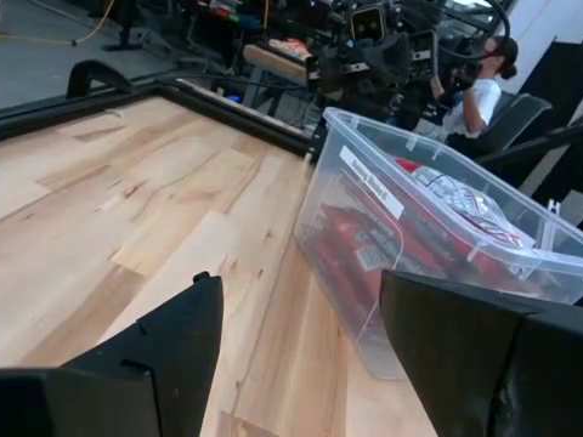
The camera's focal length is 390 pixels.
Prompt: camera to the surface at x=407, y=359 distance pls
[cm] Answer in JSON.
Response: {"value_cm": 9.2}

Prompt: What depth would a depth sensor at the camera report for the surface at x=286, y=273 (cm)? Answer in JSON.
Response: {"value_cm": 42.6}

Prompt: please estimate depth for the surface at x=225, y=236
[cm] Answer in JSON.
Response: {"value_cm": 44.6}

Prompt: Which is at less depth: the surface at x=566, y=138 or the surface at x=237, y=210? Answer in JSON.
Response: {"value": "surface at x=237, y=210"}

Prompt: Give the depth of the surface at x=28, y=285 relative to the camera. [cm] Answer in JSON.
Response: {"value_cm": 28.0}

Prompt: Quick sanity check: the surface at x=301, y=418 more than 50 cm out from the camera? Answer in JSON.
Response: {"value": false}

